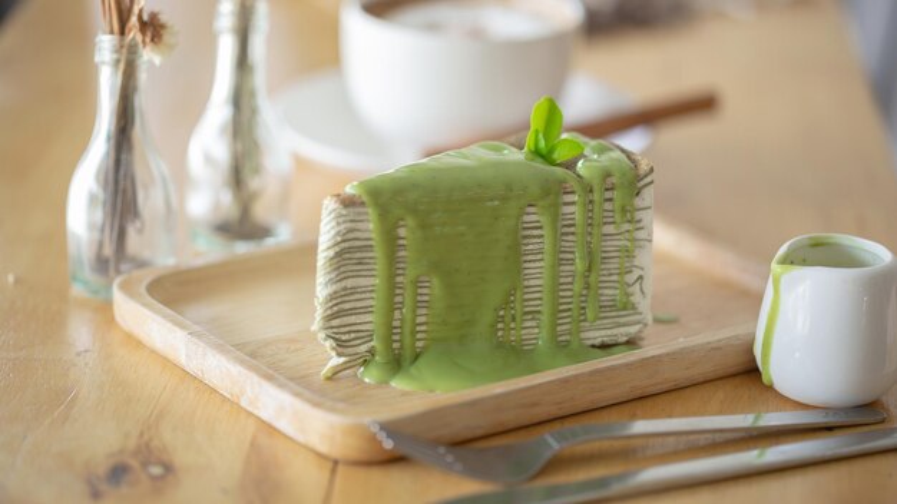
Query: How broad is the green tea crepe cake seen at <487, 262> (cm)?
Result: 7.5 centimetres
Query: Who's closer to the camera, the white saucer seen at <374, 155> or the metal fork seen at <575, 434>?
Result: the metal fork
Query: How long is the metal fork seen at <575, 434> physically (cm)?
Result: 14.9 centimetres
Query: Give me the depth of the green tea crepe cake seen at <487, 262>. Give it in cm.
Result: 70.9 centimetres
Query: larger object among the glass bottle seen at <118, 181> and the green tea crepe cake seen at <487, 262>?
Result: the green tea crepe cake
